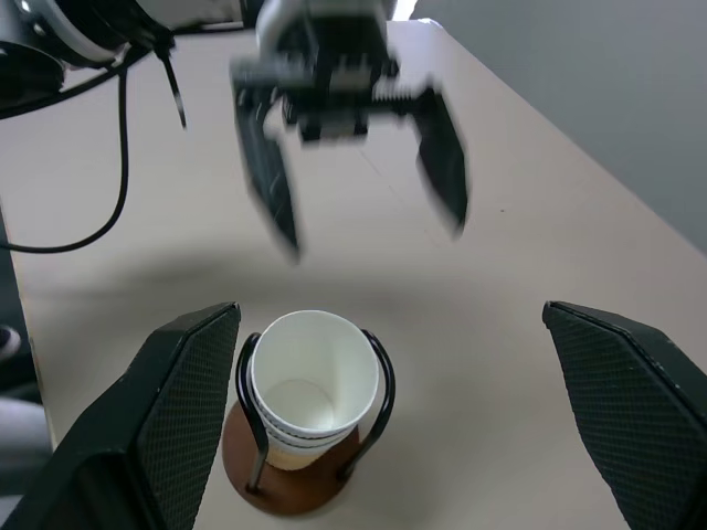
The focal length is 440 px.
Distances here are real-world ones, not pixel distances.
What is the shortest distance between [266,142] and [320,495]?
0.250 m

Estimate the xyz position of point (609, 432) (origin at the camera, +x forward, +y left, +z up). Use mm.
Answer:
(79, -48, -30)

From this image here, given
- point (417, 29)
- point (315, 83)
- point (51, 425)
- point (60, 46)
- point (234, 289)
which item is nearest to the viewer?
point (315, 83)

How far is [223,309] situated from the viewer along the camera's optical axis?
9.7 centimetres

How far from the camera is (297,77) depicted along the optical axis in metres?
0.192

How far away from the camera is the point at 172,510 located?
66mm

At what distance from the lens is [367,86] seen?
19.6 centimetres

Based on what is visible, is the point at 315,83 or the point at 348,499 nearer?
the point at 315,83

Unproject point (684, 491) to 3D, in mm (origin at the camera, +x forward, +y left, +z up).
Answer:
(64, -50, -34)

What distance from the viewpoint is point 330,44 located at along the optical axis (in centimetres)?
17.7

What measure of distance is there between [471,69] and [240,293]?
655mm

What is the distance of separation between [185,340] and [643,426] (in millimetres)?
78

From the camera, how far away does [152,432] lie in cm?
6.1

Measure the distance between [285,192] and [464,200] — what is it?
0.282 ft

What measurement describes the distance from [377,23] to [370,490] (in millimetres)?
306

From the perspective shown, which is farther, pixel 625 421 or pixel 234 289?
pixel 234 289

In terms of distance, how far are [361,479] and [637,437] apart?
0.293 metres

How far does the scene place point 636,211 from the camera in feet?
2.063

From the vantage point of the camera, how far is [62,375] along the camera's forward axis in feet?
1.111

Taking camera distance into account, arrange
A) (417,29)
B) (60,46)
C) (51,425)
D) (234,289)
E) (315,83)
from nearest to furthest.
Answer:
(315,83)
(60,46)
(51,425)
(234,289)
(417,29)

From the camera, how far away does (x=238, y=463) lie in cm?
31.7

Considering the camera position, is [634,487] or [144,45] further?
[144,45]

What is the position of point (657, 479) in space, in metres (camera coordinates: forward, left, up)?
(0.067, -0.048, -0.033)
